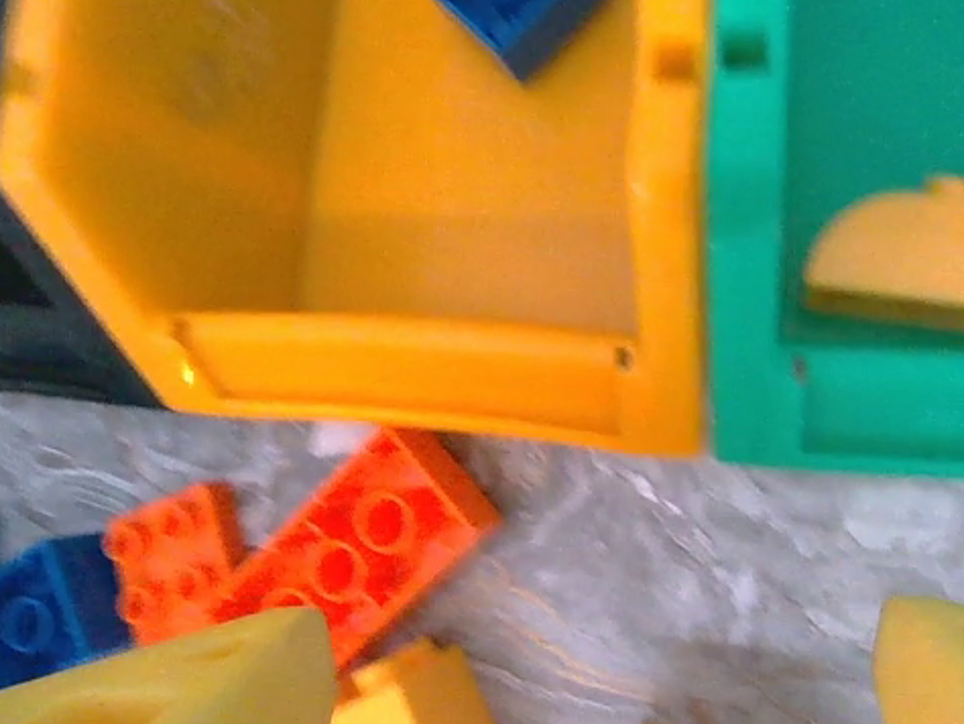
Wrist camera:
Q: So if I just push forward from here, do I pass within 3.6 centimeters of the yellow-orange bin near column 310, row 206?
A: no
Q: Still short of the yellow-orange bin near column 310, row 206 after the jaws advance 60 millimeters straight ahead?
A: yes
